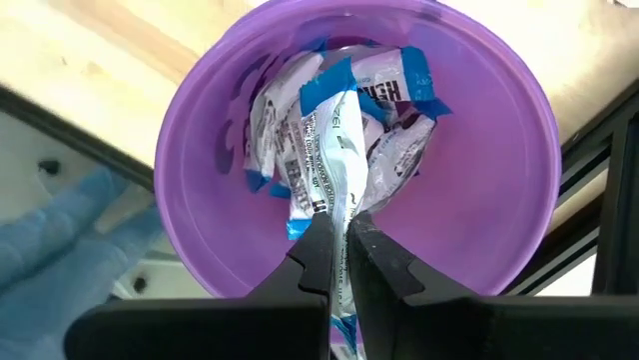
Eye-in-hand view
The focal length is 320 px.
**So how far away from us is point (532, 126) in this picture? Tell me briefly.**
Roughly 0.112 m.

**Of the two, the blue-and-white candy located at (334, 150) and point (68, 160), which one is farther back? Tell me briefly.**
Point (68, 160) is the farther one.

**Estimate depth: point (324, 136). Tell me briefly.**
0.106 m from the camera.

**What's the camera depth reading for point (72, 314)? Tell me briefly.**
Approximately 0.653 m.

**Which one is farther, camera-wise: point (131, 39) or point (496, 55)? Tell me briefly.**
Point (131, 39) sits farther back.

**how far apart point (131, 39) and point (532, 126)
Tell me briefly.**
Roughly 0.229 m in a straight line.

